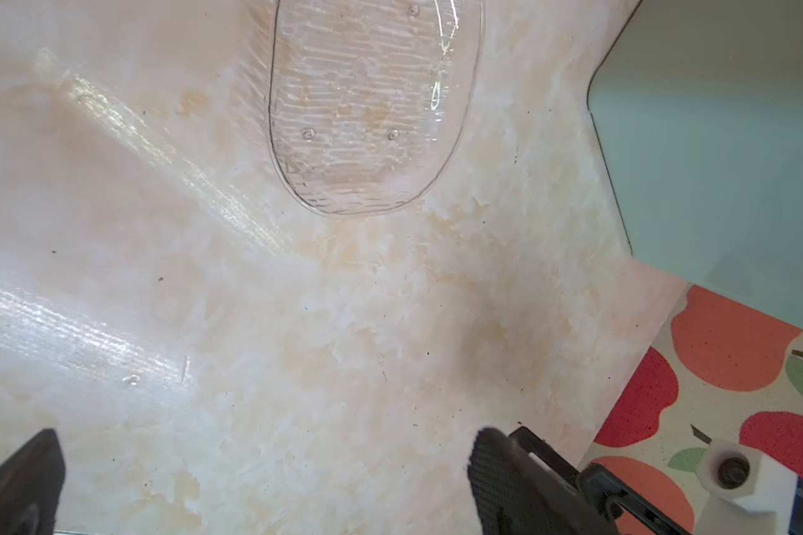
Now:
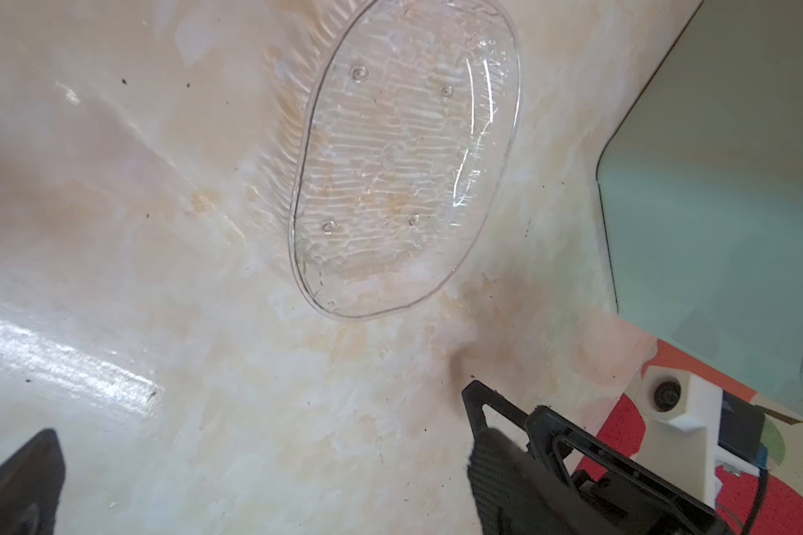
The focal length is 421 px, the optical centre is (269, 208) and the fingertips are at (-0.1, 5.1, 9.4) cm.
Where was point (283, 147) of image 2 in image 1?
[259, 57]
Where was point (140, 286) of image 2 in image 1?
[142, 176]
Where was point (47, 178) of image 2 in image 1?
[60, 76]
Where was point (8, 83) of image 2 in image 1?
out of view
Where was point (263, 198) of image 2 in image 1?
[245, 104]
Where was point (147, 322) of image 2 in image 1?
[150, 209]
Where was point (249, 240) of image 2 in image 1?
[236, 142]
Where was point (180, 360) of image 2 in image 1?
[182, 250]
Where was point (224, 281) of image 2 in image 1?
[217, 179]
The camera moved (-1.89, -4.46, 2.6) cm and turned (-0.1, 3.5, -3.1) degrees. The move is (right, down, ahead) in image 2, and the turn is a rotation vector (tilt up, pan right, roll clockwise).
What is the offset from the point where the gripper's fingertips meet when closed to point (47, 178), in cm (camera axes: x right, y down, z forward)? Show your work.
Match in image 1: (60, 76)
Lens distortion: small, but non-square pixels can throw off triangulation
Estimated depth ≈ 13.1 cm
Right of the camera = (x - centre x) · depth / focal length = (47 - 269) · 13.1 / 421 = -6.9 cm
Down from the camera = (y - centre y) · depth / focal length = (178 - 208) · 13.1 / 421 = -0.9 cm
From the fingertips = (right, down, depth) - fingertips = (-6.9, -0.9, 13.1) - (-0.1, 5.1, 9.4) = (-6.8, -6.0, 3.7) cm
Is that point where the fingertips would close? no
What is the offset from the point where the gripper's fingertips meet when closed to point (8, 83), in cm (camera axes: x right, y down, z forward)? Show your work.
Match in image 1: out of view, so can't triangulate
Estimated depth ≈ 11.8 cm
Right of the camera ≈ -7.3 cm
Down from the camera ≈ -3.3 cm
From the fingertips = (right, down, depth) - fingertips = (-7.3, -3.3, 11.8) - (-0.1, 5.1, 9.4) = (-7.2, -8.4, 2.4) cm
Is that point where the fingertips would close? no
